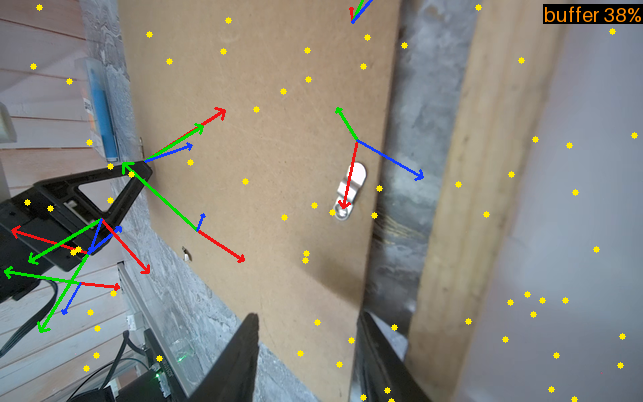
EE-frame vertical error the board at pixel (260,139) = Up by 2.4 in
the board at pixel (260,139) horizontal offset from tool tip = Left by 0.9 in
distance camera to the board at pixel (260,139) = 4.5 in
